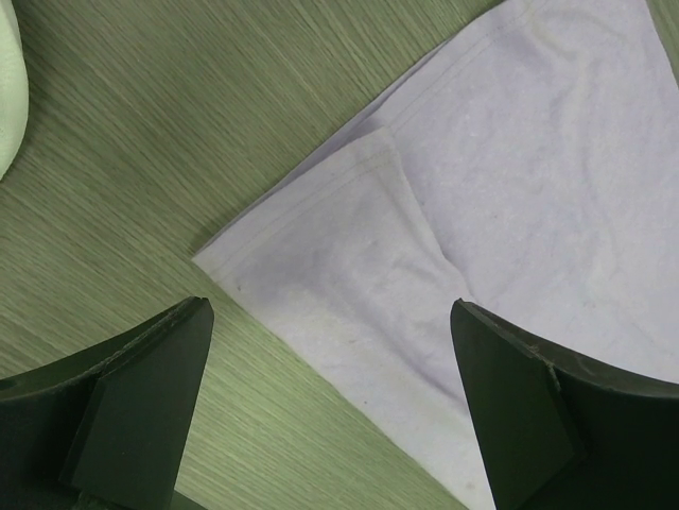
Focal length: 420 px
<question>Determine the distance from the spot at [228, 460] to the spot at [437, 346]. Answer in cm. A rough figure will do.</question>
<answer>Close to 16 cm.</answer>
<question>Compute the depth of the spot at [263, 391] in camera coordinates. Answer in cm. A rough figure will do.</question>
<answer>Around 26 cm.</answer>
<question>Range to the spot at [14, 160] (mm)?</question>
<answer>Roughly 202 mm from the viewpoint.</answer>
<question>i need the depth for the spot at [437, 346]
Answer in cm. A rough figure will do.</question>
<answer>The camera is 29 cm from the spot at [437, 346].</answer>
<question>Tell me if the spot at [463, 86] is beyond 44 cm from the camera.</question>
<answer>No</answer>
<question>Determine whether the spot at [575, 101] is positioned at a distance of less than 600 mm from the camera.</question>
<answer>Yes</answer>
